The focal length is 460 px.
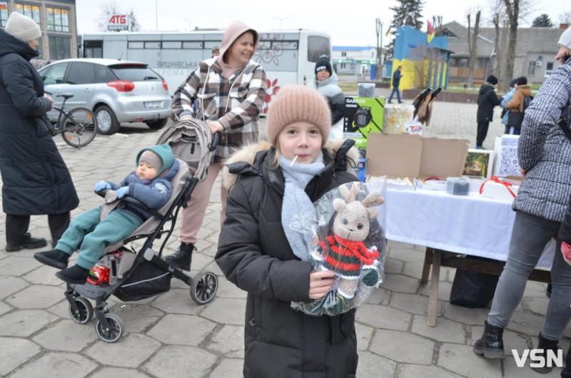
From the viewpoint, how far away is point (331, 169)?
176 centimetres

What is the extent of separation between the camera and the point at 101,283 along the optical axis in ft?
10.2

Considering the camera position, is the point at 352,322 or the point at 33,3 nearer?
the point at 352,322

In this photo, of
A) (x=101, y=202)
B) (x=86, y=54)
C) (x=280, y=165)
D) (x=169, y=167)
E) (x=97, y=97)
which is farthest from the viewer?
(x=86, y=54)

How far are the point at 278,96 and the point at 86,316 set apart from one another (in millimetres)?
2306

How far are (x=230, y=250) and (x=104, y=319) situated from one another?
1766mm

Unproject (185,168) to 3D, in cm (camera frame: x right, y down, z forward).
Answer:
(-72, -15, 334)

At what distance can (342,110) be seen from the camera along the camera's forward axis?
5809 mm

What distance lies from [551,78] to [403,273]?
7.26 ft

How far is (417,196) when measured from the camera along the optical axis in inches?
130

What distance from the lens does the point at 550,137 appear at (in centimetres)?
258

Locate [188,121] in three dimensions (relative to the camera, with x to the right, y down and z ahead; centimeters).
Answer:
(-73, -51, 349)

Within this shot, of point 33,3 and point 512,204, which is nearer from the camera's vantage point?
point 512,204

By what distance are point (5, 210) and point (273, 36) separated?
44.8 ft

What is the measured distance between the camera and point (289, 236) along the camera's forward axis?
1.62m

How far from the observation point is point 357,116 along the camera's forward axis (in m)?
4.67

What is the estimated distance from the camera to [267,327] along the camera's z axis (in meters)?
1.71

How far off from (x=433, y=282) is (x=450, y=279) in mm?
860

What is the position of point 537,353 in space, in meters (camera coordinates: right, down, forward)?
(1.58, 1.03, 2.90)

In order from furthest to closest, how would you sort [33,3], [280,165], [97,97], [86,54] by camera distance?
1. [33,3]
2. [86,54]
3. [97,97]
4. [280,165]

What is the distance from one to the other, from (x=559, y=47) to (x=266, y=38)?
14.9 meters

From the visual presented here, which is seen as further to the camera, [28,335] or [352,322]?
[28,335]

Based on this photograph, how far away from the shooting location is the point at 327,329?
1.71m
